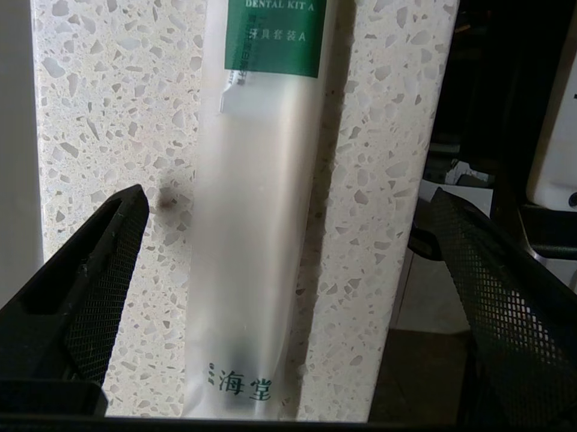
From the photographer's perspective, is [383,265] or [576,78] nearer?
[383,265]

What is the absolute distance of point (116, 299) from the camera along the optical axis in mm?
92

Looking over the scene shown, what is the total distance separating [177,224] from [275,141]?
0.045 meters

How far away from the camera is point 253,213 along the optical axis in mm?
122

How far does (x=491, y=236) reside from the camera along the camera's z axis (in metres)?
0.098

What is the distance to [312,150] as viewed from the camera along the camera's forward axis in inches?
4.58

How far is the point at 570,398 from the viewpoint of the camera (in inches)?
2.63

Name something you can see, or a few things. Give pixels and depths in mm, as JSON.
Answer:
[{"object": "packet", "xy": [252, 240], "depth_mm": 125}]

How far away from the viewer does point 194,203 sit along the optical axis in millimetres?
125

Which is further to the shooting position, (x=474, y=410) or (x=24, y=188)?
(x=474, y=410)

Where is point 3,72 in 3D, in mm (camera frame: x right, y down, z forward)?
(-180, -91, 233)

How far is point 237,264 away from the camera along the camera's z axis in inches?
5.01

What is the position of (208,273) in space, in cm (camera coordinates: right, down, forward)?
(-2.7, 1.9, 13.0)

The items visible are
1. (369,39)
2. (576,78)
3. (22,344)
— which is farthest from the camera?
(576,78)

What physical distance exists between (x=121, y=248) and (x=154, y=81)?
5.7 cm

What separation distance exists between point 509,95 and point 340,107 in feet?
0.799

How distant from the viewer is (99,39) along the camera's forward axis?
0.380 feet

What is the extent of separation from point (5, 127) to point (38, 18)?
170 millimetres
